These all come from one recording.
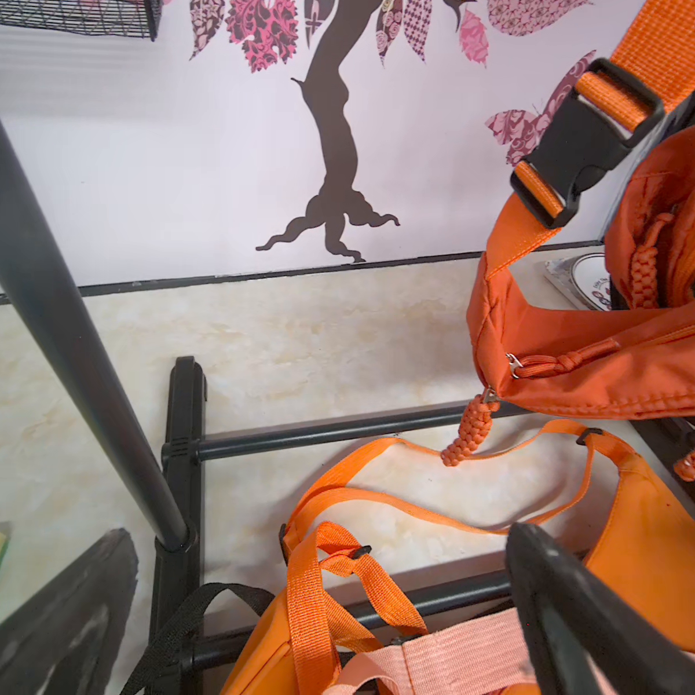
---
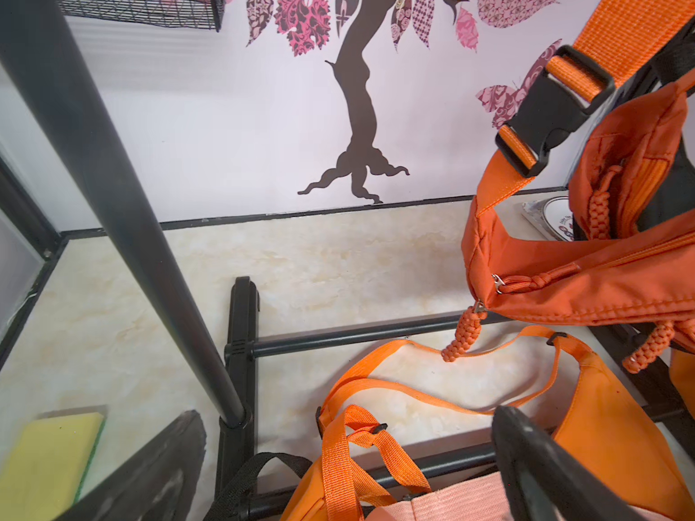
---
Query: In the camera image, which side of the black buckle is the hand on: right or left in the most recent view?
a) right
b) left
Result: b
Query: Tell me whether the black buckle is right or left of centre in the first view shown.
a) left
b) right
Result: b
